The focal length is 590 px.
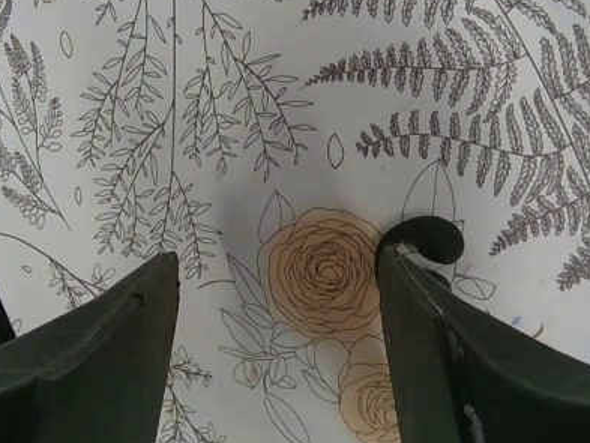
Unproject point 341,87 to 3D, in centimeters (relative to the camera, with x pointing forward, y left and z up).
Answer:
(15.9, -1.3, 3.6)

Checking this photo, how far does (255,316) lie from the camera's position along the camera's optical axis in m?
0.179

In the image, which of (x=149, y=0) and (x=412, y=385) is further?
(x=149, y=0)

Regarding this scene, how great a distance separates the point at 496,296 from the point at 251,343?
0.237 ft

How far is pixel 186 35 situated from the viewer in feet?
0.547

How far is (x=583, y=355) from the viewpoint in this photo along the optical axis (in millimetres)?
157

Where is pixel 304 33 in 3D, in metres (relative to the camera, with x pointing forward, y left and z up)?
(0.159, -0.002, 0.051)

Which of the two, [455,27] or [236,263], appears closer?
[455,27]

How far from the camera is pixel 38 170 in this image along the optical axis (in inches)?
7.41

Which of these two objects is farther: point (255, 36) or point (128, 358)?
point (255, 36)

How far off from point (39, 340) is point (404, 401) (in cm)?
7.4

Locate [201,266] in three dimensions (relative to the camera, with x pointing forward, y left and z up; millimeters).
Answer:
(180, 28, -14)

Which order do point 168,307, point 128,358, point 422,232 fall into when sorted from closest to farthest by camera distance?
point 128,358 < point 168,307 < point 422,232

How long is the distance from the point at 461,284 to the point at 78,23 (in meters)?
0.136

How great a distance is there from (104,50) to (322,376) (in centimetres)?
11.7

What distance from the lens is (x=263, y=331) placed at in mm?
179

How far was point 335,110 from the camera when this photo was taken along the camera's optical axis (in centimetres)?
16.1

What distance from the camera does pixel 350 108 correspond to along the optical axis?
159 mm

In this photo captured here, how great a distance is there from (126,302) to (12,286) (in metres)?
0.113

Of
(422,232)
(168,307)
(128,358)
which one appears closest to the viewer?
(128,358)

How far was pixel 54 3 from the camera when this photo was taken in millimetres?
175

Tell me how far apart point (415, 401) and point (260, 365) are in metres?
0.075

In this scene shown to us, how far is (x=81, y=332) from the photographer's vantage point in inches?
3.67
